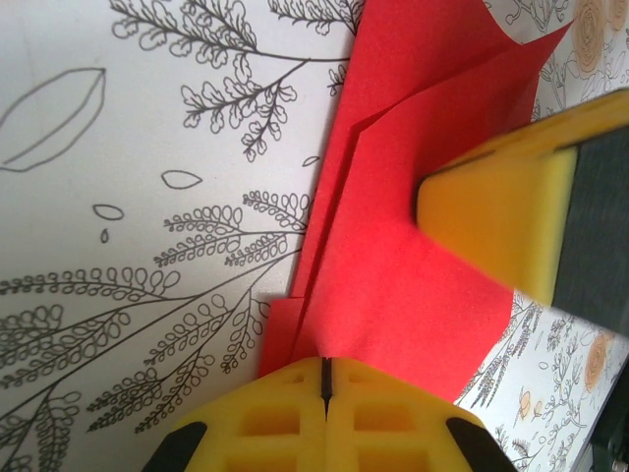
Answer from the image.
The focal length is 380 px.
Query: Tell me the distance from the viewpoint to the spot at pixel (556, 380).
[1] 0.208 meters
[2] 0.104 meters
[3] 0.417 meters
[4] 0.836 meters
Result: 1
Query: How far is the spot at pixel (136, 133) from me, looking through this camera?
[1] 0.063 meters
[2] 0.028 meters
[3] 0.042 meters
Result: 1
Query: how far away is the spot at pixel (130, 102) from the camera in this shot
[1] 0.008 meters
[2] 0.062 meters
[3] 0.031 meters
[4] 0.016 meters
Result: 2
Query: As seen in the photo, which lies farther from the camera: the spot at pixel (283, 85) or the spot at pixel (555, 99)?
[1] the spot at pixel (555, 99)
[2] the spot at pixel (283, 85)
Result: 1
